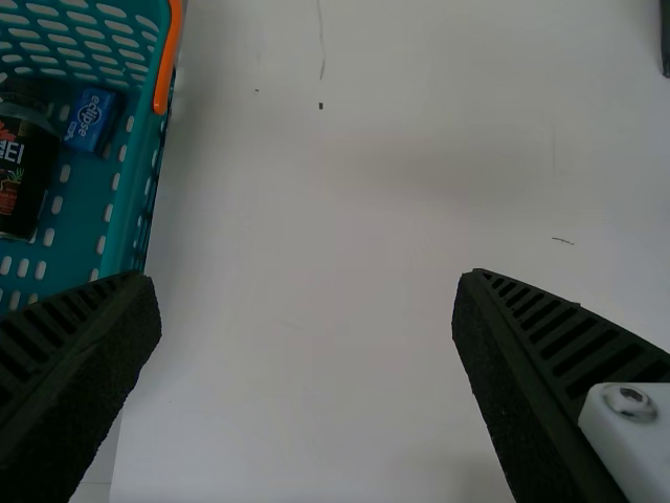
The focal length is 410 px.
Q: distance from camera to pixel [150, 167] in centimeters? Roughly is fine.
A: 31 centimetres
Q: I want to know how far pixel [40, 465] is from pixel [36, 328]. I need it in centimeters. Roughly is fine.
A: 3 centimetres
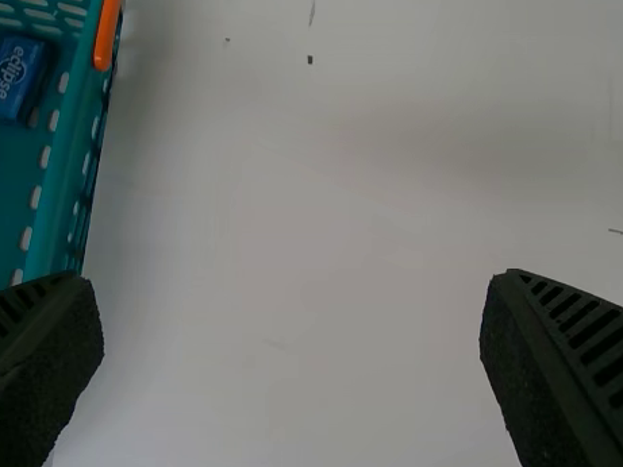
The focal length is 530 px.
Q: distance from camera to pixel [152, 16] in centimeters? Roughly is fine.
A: 37 centimetres
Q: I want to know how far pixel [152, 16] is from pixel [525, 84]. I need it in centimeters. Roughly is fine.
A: 27 centimetres
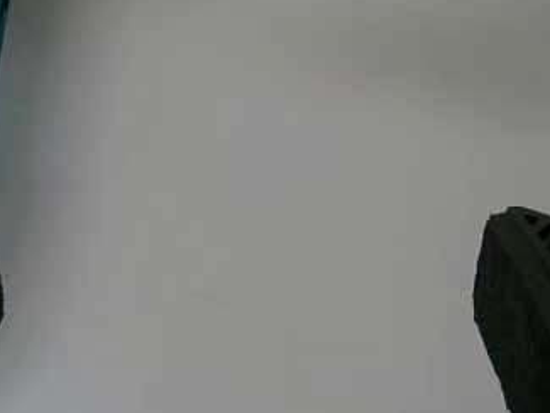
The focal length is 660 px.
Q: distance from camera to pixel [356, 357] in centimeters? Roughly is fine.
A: 35 centimetres
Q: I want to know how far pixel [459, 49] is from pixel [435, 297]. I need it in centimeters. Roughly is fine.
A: 14 centimetres
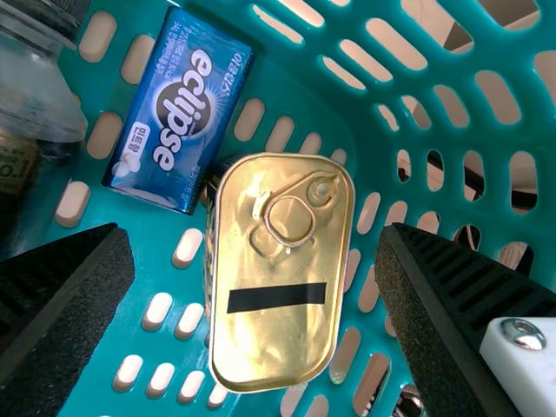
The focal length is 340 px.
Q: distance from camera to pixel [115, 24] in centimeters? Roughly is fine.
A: 14 centimetres
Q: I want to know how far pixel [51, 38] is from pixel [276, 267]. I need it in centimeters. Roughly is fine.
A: 11 centimetres
